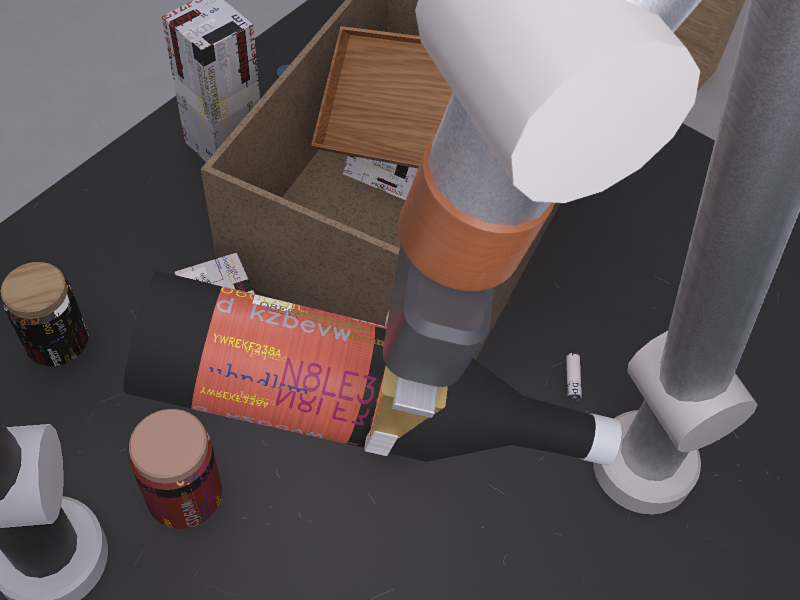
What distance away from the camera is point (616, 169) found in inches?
14.57

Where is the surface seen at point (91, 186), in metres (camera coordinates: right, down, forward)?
(-0.363, -0.134, 1.142)

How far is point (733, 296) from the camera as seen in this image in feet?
2.117

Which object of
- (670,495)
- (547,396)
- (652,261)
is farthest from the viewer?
(652,261)

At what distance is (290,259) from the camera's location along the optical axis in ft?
3.244

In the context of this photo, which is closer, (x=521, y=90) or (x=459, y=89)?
(x=521, y=90)

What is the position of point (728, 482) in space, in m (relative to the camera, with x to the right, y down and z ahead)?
(0.327, 0.182, 0.967)

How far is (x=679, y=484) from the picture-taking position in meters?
0.924

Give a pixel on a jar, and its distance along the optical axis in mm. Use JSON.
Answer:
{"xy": [44, 313], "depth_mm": 927}

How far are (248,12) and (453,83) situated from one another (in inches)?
87.38

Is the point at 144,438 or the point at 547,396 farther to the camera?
the point at 547,396

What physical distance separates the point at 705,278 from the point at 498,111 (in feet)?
1.162

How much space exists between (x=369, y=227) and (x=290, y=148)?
0.127m

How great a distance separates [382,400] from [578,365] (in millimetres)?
566

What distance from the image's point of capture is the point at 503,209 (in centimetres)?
40.0

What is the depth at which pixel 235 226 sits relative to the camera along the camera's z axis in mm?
990

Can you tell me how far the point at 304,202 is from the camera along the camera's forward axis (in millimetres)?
1141

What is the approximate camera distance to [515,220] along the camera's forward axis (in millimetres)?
407
